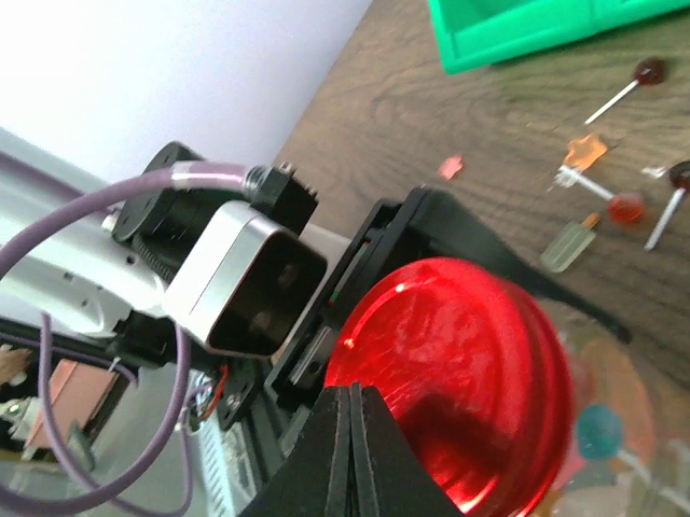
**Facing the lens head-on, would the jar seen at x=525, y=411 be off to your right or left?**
left

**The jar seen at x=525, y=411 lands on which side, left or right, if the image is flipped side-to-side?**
left

